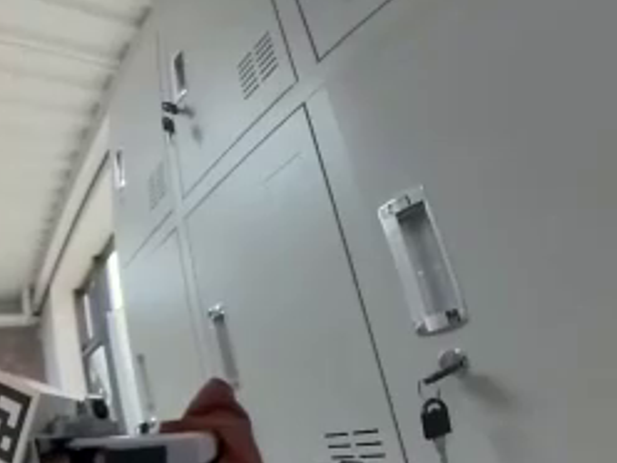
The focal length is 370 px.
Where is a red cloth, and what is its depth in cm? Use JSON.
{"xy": [225, 424], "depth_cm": 25.1}
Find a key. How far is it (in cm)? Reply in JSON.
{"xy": [436, 402], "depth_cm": 23.9}
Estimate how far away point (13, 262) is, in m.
2.98
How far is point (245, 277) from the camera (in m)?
0.42
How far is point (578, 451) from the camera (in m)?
0.20
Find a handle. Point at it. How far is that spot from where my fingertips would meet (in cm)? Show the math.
Where the fingertips would meet: pixel (304, 461), depth ~ 10.7 cm
Handle: pixel (416, 265), depth ~ 27.8 cm
Ahead = object depth - fingertip depth = 27.8 - 10.7 = 17.1 cm
Right of the fingertips ~ 7.4 cm
Down from the fingertips ~ -6.8 cm
Distance = sqrt(ahead**2 + right**2 + down**2) = sqrt(17.1**2 + 7.4**2 + (-6.8)**2) = 19.8 cm
